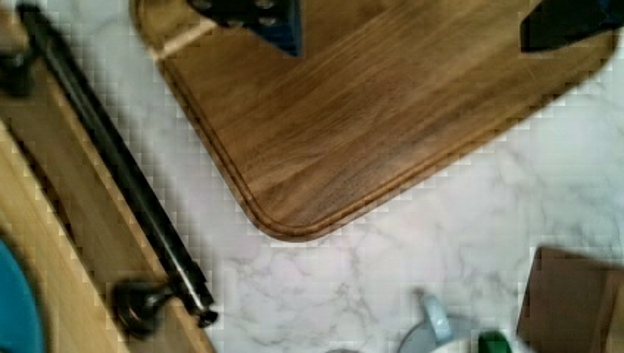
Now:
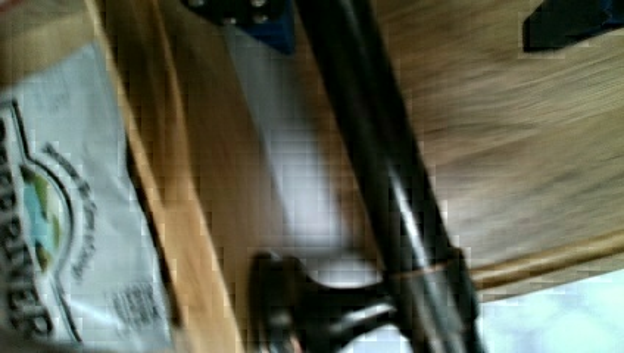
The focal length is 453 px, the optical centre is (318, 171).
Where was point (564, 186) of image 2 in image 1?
[342, 176]
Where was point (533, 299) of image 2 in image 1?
[347, 233]
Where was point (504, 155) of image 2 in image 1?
[313, 168]
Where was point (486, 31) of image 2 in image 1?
[292, 113]
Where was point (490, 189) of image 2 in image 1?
[310, 185]
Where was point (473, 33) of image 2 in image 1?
[286, 115]
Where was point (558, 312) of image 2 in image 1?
[360, 237]
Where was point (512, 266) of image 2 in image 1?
[328, 219]
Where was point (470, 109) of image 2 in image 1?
[293, 150]
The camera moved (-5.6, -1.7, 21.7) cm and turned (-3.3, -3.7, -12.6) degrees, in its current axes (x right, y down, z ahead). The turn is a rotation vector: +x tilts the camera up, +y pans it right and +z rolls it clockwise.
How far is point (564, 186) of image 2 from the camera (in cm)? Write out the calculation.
Same point in image 1: (342, 176)
Lens distortion: small
Corrected for the turn = (342, 176) rotated by (3.3, 3.7, 12.6) degrees = (372, 158)
Parallax in x = 372 - 564 = -192 px
Pixels from centre = 372 - 318 = 54 px
Depth = (focal length × move right - pixels from centre × move ahead) / parallax = (453 × (-5.6) - 54 × 21.7) / (-192) = (-2536.8 - 1171.8) / (-192) = -3708.6 / (-192) = 19.3 cm
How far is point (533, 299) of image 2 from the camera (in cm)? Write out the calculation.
Same point in image 1: (347, 233)
Lens distortion: small
Corrected for the turn = (347, 233) rotated by (3.3, 3.7, 12.6) degrees = (365, 215)
Parallax in x = 365 - 533 = -168 px
Pixels from centre = 365 - 318 = 47 px
Depth = (focal length × move right - pixels from centre × move ahead) / parallax = (453 × (-5.6) - 47 × 21.7) / (-168) = (-2536.8 - 1019.9) / (-168) = -3556.7 / (-168) = 21.2 cm
